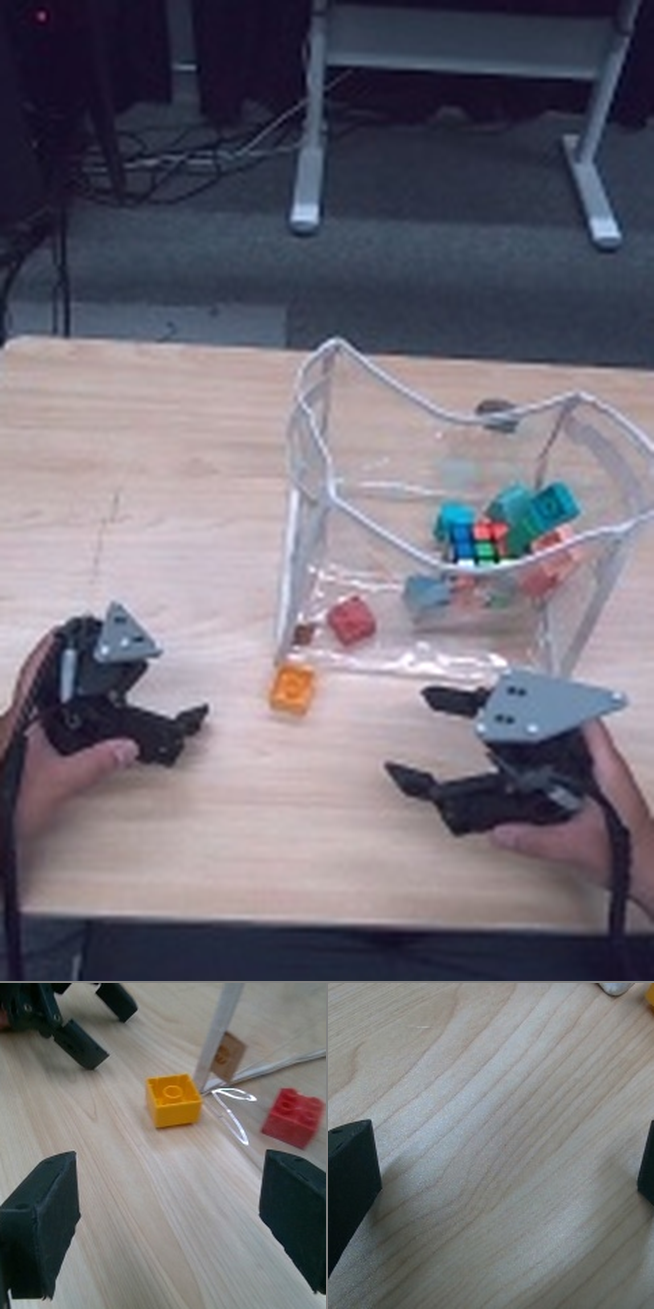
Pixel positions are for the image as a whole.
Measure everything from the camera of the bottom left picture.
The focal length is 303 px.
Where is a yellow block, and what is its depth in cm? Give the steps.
Position in the image: (172, 1100)
Edge pixels: (147, 1103), (199, 1098)
Apparent span = sqrt((199 - 147)^2 + (1103 - 1098)^2) = 52 px
Actual span ≈ 3.6 cm
Distance from the camera = focal length * actual span / apparent span = 303 * 3.6 / 52 = 21.0 cm
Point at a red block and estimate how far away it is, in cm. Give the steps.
Position in the image: (293, 1116)
Edge pixels: (271, 1108), (318, 1127)
Apparent span = sqrt((318 - 271)^2 + (1127 - 1108)^2) = 51 px
Actual span ≈ 3.2 cm
Distance from the camera = focal length * actual span / apparent span = 303 * 3.2 / 51 = 19.0 cm
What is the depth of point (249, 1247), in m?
0.160
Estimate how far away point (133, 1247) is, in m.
0.158
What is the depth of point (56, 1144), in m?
0.202
